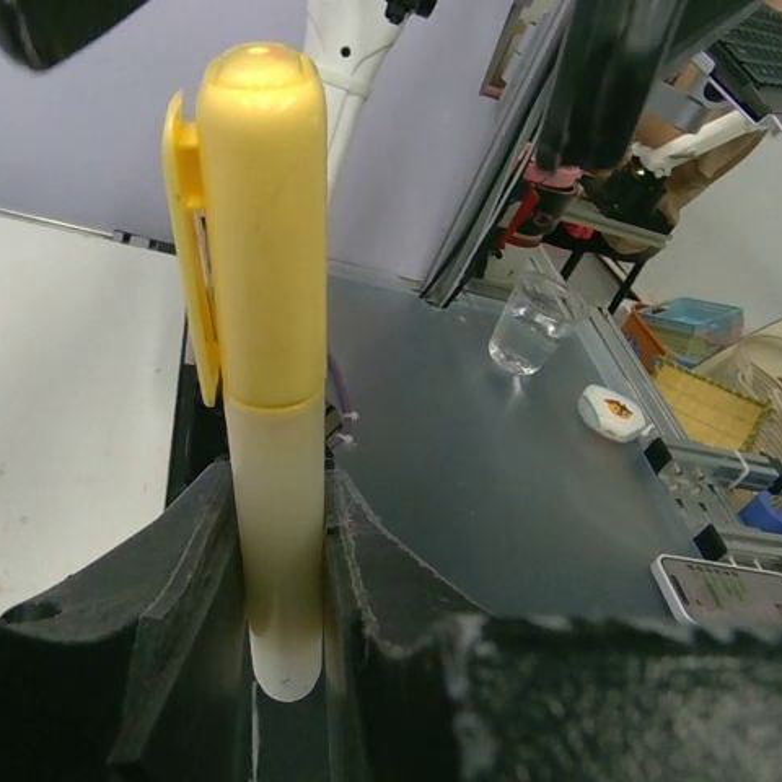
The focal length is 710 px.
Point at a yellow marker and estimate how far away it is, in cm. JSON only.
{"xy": [250, 155], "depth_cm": 7.2}
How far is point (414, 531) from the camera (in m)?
0.583
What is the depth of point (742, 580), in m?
0.643
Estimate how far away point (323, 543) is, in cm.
9.8
